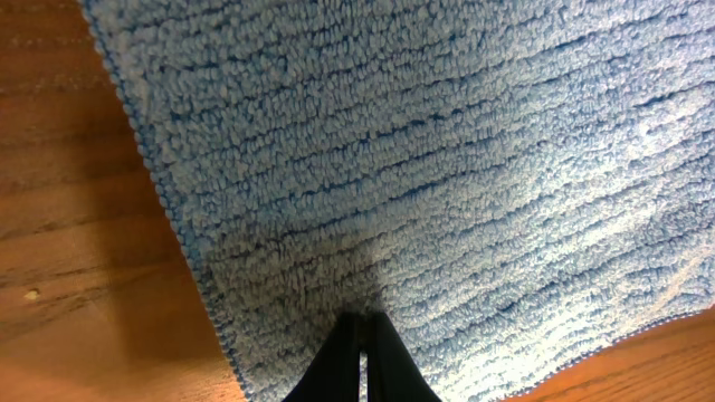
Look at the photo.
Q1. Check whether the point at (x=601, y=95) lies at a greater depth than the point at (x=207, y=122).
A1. Yes

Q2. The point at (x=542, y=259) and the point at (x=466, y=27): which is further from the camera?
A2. point at (x=542, y=259)

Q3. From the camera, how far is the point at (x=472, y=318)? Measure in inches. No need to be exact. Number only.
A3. 4

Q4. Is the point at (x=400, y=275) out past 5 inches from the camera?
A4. No

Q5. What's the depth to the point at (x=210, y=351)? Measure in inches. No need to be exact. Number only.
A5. 3

